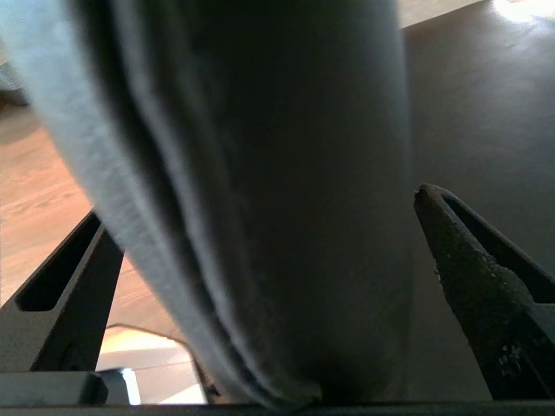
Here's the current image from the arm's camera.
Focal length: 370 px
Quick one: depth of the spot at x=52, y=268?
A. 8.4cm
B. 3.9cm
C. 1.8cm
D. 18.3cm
A
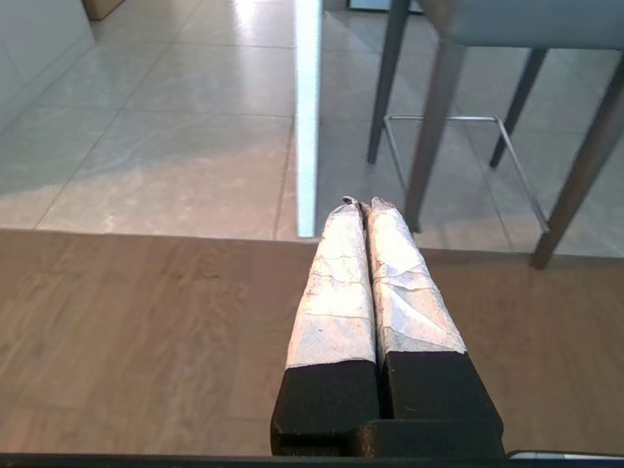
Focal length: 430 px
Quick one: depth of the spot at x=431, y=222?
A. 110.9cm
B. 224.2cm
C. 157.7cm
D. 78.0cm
A
